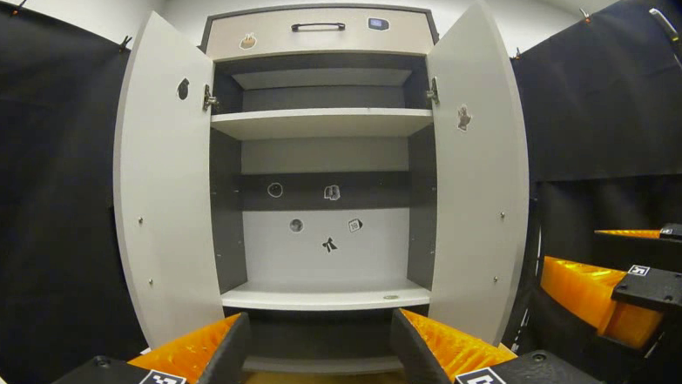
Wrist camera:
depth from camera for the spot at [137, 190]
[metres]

0.323m

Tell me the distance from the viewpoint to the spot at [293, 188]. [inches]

30.1in

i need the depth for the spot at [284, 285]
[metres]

0.716m

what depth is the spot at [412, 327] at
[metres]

0.132m

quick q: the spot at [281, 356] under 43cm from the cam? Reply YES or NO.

NO

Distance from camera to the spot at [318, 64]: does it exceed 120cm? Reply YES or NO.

NO

